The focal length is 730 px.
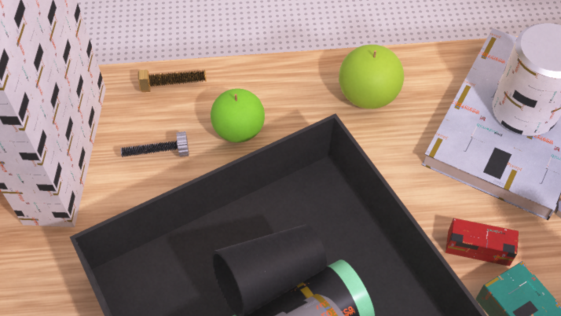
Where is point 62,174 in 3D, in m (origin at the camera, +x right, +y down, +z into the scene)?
(-0.223, 0.016, 0.740)

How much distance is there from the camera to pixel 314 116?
86.7 cm

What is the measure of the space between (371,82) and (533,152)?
0.638ft

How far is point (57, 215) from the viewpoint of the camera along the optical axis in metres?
0.767

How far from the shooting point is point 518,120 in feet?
2.634

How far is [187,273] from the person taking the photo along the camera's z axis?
75.5 cm

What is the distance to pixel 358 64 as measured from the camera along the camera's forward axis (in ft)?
2.709

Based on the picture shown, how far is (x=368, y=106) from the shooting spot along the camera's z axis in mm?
844

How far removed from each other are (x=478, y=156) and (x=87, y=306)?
447mm

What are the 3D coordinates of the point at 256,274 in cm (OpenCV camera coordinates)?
(-2.1, 10.3, 64.2)

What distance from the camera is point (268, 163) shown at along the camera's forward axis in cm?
77.8

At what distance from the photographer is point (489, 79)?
0.868 m

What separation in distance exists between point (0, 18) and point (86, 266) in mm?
241

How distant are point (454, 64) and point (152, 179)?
397 mm

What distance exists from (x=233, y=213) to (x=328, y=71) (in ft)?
0.752

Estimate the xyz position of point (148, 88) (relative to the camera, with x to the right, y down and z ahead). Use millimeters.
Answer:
(-159, -84, 874)

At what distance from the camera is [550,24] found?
2.514ft
